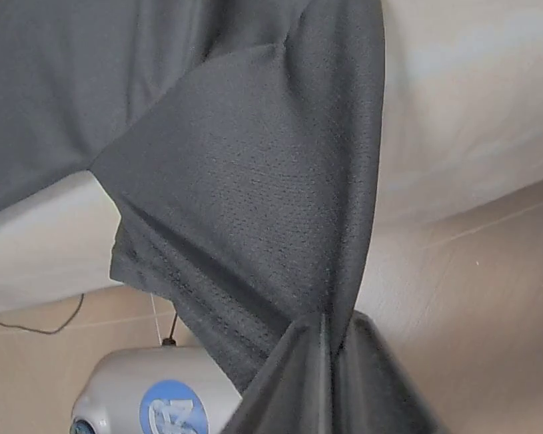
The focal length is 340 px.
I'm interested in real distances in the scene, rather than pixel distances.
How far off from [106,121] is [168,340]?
58.6cm

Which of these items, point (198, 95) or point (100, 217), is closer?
point (198, 95)

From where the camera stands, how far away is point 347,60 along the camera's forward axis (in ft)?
0.43

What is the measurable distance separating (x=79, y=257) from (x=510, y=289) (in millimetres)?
572

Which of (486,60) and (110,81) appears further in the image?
(110,81)

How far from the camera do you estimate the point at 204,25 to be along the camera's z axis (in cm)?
17.6

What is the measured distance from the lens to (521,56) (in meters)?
0.14

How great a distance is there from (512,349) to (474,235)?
0.643ft

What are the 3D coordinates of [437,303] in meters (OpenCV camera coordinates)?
(0.259, 0.148, 0.519)

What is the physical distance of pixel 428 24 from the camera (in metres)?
0.15

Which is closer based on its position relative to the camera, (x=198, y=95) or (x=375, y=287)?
(x=198, y=95)

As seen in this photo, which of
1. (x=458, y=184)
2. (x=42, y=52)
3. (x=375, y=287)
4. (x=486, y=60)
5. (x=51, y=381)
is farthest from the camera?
(x=51, y=381)

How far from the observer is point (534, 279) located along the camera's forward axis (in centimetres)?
46.0

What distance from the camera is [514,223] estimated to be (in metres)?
0.48

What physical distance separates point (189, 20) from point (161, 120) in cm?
6.5

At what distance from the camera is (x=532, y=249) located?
1.526 feet

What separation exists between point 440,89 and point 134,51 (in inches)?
7.64

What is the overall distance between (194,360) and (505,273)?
18.26 inches

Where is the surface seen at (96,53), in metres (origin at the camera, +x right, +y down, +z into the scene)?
(-0.135, -0.114, 0.228)

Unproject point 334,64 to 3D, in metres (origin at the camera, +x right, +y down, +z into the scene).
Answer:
(0.026, -0.064, 0.135)

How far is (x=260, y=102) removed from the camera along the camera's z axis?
5.90 inches

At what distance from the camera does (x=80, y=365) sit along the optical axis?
801 millimetres

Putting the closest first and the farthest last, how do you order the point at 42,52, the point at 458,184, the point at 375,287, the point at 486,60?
the point at 486,60, the point at 458,184, the point at 42,52, the point at 375,287
